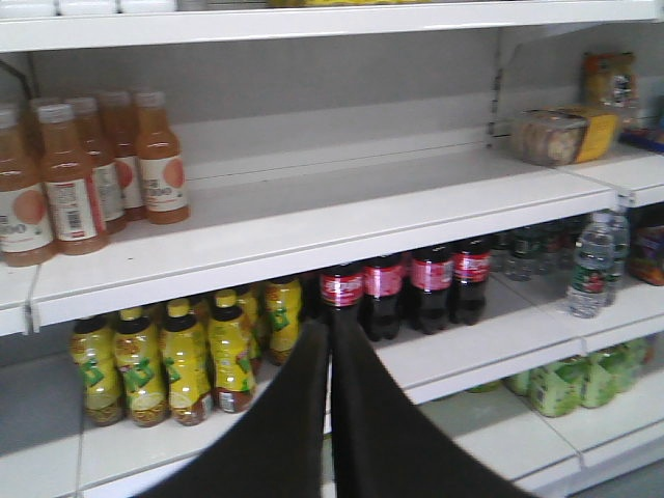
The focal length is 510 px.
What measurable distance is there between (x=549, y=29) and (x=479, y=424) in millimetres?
844

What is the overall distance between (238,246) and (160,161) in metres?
0.181

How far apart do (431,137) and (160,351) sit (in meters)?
0.699

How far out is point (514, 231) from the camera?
3.838 feet

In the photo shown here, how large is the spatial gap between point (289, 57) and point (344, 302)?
1.517ft

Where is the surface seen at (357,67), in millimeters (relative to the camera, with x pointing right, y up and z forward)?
(56, 322, 1005)

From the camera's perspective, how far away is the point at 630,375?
119.4 cm

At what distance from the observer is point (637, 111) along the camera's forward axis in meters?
1.173

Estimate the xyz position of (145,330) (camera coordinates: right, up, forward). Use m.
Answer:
(-0.270, -0.145, 0.762)

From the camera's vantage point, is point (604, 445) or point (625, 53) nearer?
point (604, 445)

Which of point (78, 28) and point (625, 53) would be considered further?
point (625, 53)

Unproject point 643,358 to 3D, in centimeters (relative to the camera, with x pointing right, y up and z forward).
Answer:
(74.1, -29.6, 121.2)

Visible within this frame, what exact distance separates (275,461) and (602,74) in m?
1.295

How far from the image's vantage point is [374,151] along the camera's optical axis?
108.1 cm

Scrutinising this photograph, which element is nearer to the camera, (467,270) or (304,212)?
(304,212)

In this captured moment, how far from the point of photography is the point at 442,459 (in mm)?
67

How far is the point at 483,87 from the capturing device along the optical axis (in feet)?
3.642

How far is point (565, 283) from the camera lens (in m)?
1.196

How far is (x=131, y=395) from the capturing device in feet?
2.589

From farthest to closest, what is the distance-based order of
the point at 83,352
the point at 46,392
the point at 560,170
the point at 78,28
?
the point at 560,170
the point at 46,392
the point at 83,352
the point at 78,28

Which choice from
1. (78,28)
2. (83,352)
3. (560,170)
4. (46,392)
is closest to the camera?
(78,28)

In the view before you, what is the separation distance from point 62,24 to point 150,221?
14.36 inches

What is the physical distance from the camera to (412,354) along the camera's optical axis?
0.970 meters
